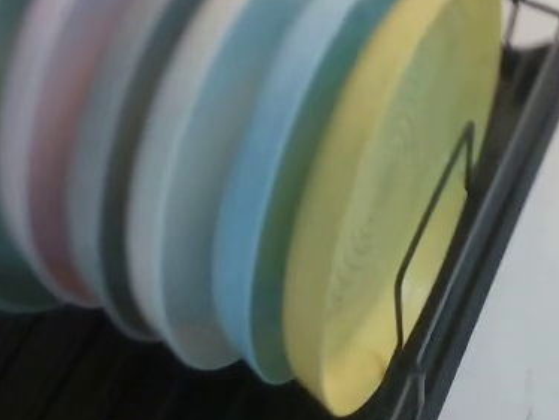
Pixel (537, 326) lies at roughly 42.4 cm from the camera.
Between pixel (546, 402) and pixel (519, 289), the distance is 5.6 cm.
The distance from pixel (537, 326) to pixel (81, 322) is 21.5 cm.
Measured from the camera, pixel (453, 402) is 41.8 cm away.
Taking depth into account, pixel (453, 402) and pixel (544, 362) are 4.7 cm apart.
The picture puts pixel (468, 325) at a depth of 41.7 cm.
